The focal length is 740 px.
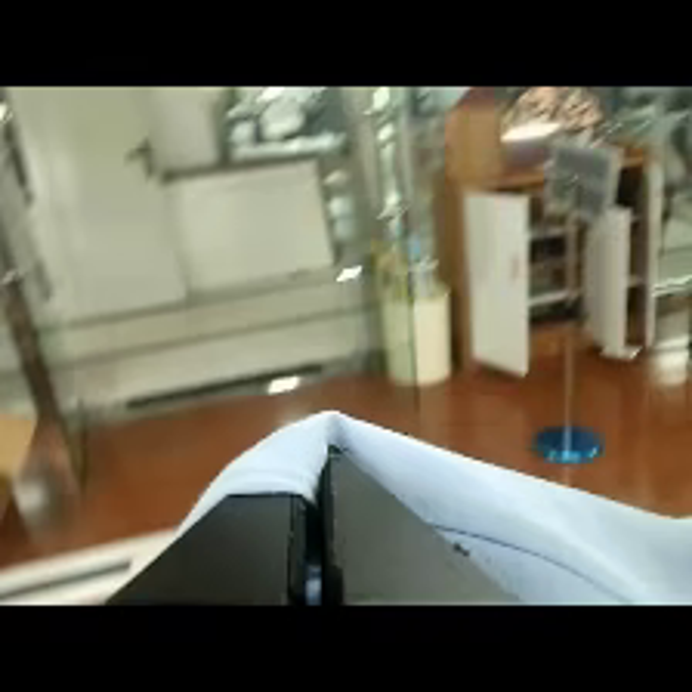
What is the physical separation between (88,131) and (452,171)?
1.408m

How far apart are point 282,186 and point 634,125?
1.407 meters

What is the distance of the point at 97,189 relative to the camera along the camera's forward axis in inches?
113.07

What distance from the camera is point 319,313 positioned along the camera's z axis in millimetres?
3256

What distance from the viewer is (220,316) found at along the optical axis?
3185 mm

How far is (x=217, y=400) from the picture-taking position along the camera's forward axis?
3.304m

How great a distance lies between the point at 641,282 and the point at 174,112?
79.77 inches

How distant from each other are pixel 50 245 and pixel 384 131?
1.389 meters

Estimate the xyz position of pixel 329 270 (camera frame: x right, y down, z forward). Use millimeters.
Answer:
(28, -375, 3183)

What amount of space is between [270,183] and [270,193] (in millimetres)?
37

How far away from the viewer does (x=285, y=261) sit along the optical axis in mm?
3138

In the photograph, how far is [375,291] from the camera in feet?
10.664

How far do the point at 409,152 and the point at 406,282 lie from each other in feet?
1.730

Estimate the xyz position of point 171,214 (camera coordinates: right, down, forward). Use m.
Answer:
(-0.604, -0.573, 2.972)

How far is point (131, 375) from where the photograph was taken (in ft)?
10.494

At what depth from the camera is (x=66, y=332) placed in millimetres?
3053

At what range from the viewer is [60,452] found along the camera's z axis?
9.301 feet

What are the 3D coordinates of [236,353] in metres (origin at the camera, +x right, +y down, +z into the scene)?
(-0.378, -0.017, 3.264)
